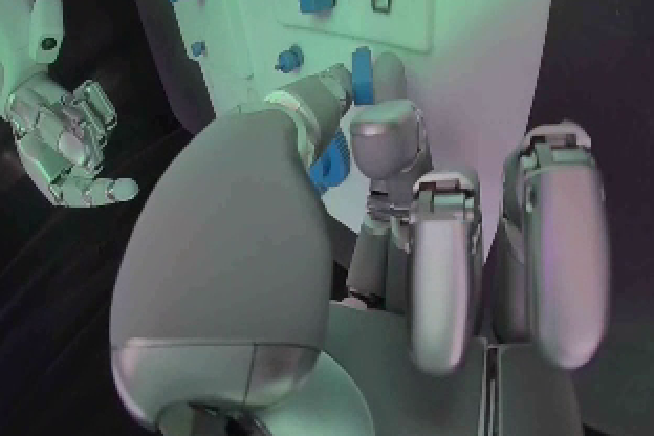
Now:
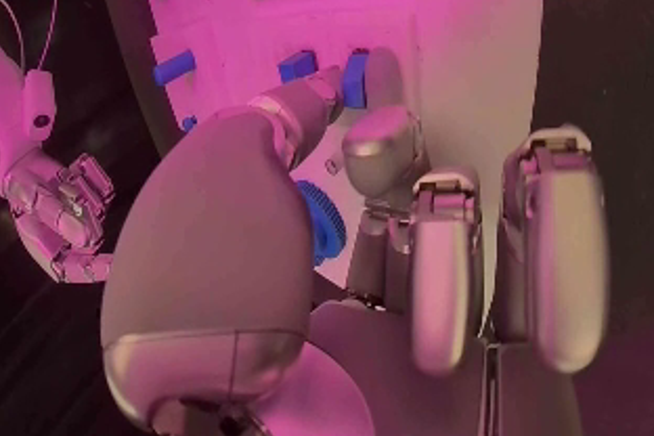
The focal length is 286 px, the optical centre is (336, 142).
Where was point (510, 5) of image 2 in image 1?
out of view
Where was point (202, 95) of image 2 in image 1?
[212, 16]
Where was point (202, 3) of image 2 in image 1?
out of view
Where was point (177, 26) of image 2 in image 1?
out of view
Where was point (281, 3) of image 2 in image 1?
out of view
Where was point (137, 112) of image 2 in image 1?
[146, 51]
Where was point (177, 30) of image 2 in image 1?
out of view
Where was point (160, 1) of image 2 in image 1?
out of view
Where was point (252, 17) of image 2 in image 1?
out of view
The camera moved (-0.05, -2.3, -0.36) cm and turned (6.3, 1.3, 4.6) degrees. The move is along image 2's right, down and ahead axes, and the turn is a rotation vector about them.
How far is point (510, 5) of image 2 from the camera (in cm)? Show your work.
In image 1: out of view, so can't triangulate
Depth by eye ≈ 9.2 cm
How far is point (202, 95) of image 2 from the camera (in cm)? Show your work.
In image 1: (212, 16)
Lens distortion: too large to triangulate
Depth by eye ≈ 26.0 cm
